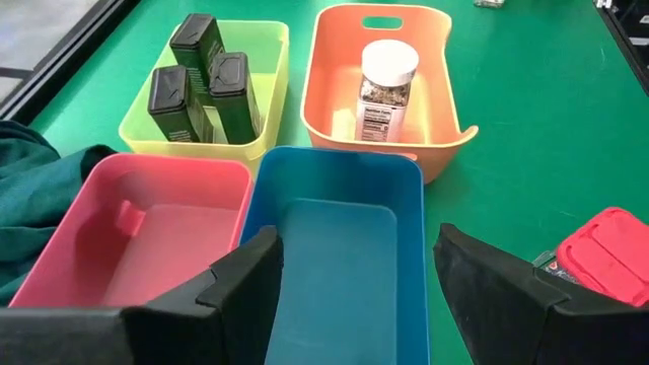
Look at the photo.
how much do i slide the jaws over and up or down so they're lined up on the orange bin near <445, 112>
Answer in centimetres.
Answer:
Right by 10.5 cm, up by 1.4 cm
